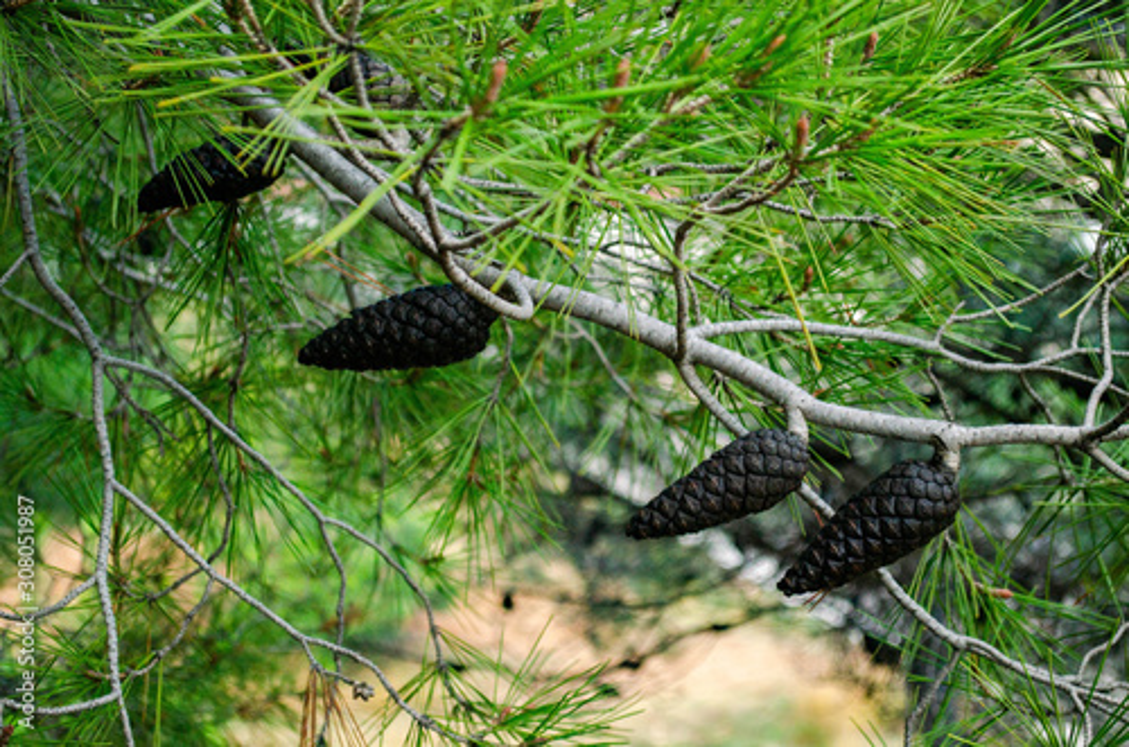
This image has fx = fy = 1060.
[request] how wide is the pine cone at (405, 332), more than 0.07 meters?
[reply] Nope.
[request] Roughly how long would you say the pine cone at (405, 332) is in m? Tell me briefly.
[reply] Approximately 0.082 meters.
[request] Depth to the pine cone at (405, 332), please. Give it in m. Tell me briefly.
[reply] The depth is 0.430 meters.
